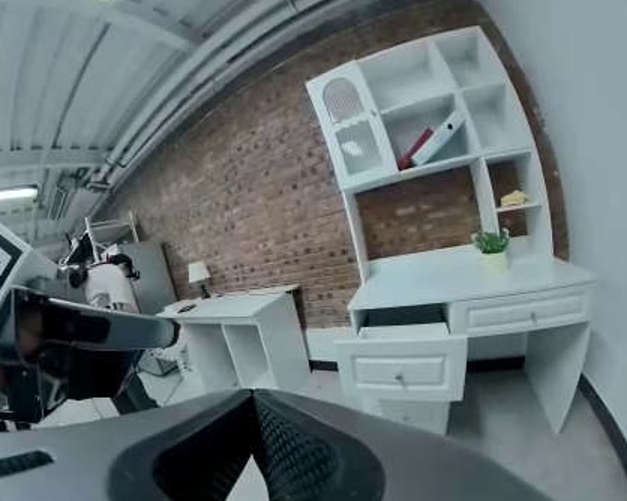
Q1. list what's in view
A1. A white desk with drawers and a hutch, binders, a potted plant, a table lamp on a white cabinet, a person, a brick wall and parts of the robot.

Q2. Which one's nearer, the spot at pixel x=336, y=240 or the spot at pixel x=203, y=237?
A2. the spot at pixel x=336, y=240

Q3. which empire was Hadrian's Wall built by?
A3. It was built by the Roman Empire.

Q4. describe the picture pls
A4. A tilted wide-angle view of a room with a brick wall, a white desk and hutch with one drawer pulled out, a lamp on a white cabinet, and a person at left behind some dark robot hardware.

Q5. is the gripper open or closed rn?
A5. Can't tell for sure from this view.

